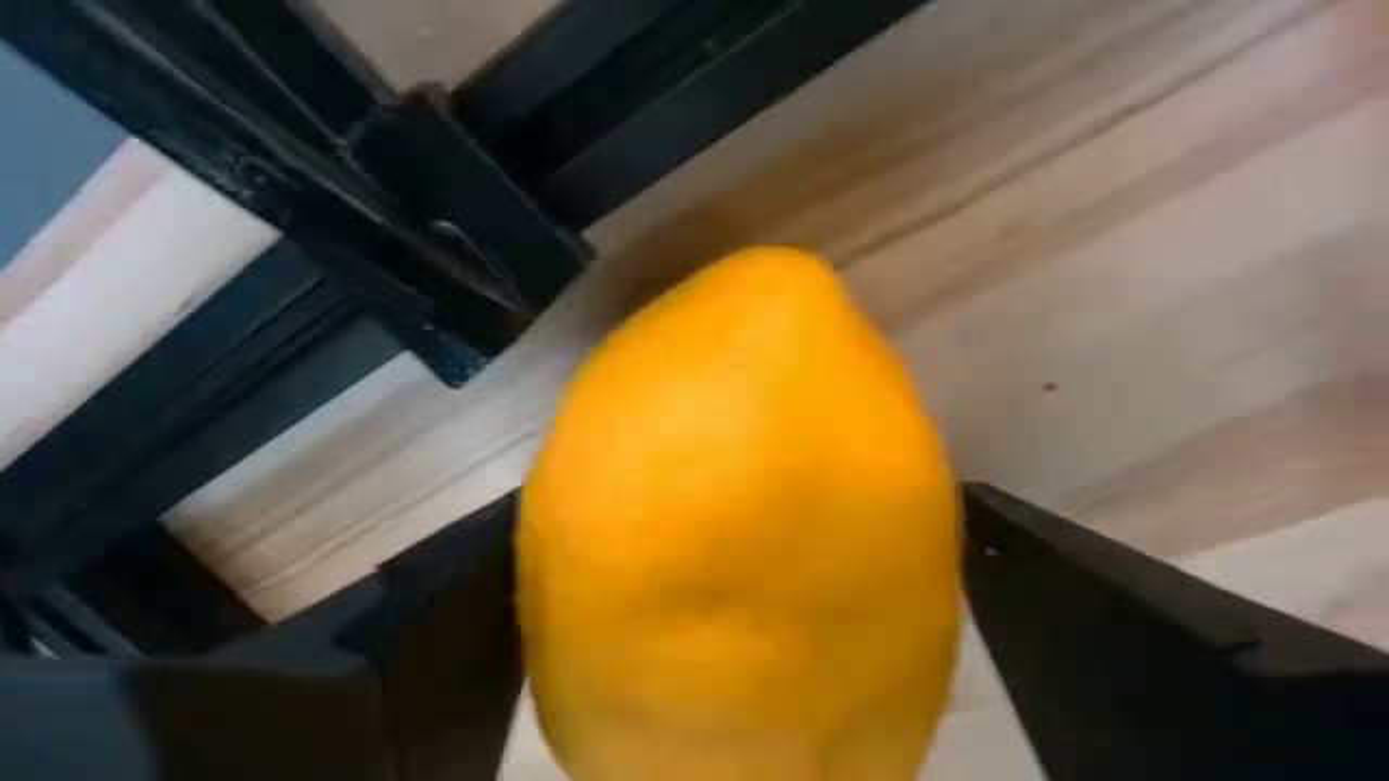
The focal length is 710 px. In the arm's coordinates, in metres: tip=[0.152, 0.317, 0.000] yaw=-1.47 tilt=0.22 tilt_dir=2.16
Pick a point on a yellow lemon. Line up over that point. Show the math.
Yellow lemon: at (738, 521)
Where the gripper would land: (763, 518)
Offset right in the image: about 0.002 m
Offset up in the image: about 0.025 m
Image right, in the arm's axes = (cos(yaw), sin(yaw)) = (cos(-1.47), sin(-1.47)) = (0.101, -0.995)
Image up, in the arm's axes = (-sin(yaw), cos(yaw)) = (0.995, 0.101)
Move = offset right * image right + offset up * image up = 0.002 * (0.101, -0.995) + 0.025 * (0.995, 0.101) = (0.025, 0.001) m
Goal = tip + move = (0.152, 0.317) + (0.025, 0.001) = (0.177, 0.318) m
Distance to move = sqrt(0.025^2 + 0.001^2) = 0.025 m
Lined up before the move (within 0.02 m)? 0.025 >= 0.02, so no
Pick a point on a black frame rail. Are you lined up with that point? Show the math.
Black frame rail: at (372, 174)
Where the gripper would land: (763, 518)
Offset right in the image: about -0.037 m
Offset up in the image: about 0.055 m
Image right, in the arm's axes = (cos(yaw), sin(yaw)) = (cos(-1.47), sin(-1.47)) = (0.101, -0.995)
Image up, in the arm's axes = (-sin(yaw), cos(yaw)) = (0.995, 0.101)
Move = offset right * image right + offset up * image up = -0.037 * (0.101, -0.995) + 0.055 * (0.995, 0.101) = (0.051, 0.042) m
Goal = tip + move = (0.152, 0.317) + (0.051, 0.042) = (0.203, 0.359) m
Distance to move = sqrt(0.051^2 + 0.042^2) = 0.066 m
Lined up (within 0.02 m)? 0.066 >= 0.02, so no
